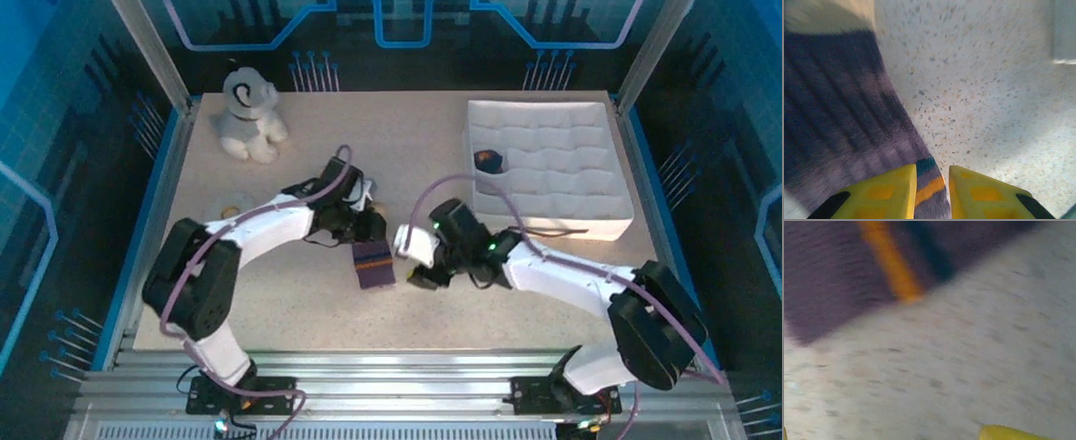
At what distance from the camera does the sock near column 866, row 239 appear, in cm? Say it as you would aloud.
Seventeen centimetres

How far is the point at column 1058, row 393 from where the picture was taken, in cm? Say it as you would aloud.
Twenty centimetres

Find the depth of the point at column 970, row 290. (Unit: cm) Say it as you would aloud.
Twenty centimetres

Quick check: how far is the point at column 878, row 222 from the sock near column 866, row 239, in cm? Say it as you would aloud.
One centimetre

